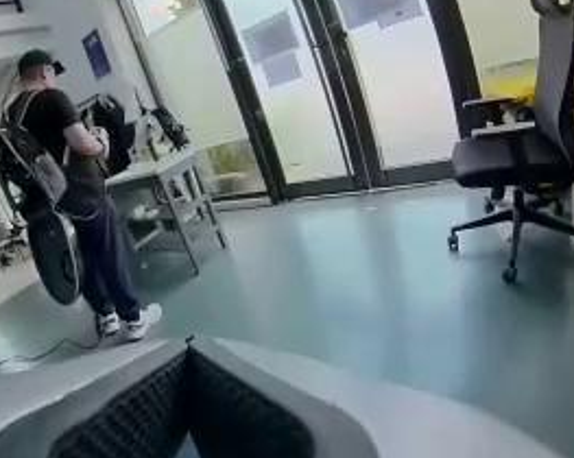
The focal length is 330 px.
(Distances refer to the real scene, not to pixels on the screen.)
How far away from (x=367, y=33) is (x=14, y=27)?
3.484m

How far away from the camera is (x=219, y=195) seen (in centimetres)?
330.9

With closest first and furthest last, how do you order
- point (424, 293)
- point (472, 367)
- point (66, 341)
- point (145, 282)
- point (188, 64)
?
point (472, 367) → point (424, 293) → point (66, 341) → point (145, 282) → point (188, 64)

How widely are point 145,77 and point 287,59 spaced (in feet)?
4.750

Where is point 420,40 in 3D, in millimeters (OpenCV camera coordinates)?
(945, -1198, 2025)

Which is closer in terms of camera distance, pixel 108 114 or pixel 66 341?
pixel 66 341

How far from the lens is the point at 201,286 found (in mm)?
2081

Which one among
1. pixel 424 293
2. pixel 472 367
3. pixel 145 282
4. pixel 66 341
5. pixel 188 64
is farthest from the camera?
pixel 188 64

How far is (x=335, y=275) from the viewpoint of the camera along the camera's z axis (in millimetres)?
1851

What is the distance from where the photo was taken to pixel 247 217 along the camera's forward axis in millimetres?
2945

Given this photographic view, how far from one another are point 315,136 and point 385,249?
3.741ft

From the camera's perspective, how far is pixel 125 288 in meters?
1.667

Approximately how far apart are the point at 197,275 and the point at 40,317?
145.5 cm

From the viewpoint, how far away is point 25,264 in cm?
381.2

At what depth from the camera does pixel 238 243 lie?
8.311 feet

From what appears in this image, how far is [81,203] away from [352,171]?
198.9cm

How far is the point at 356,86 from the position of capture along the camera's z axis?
91.27 inches

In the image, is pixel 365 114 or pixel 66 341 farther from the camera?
pixel 365 114

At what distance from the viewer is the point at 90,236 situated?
147.2 cm

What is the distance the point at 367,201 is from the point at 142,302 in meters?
1.765

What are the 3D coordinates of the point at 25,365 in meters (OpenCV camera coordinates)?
(-1.626, 0.978, 1.678)

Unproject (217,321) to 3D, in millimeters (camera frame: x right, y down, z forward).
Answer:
(-355, 502, 1741)
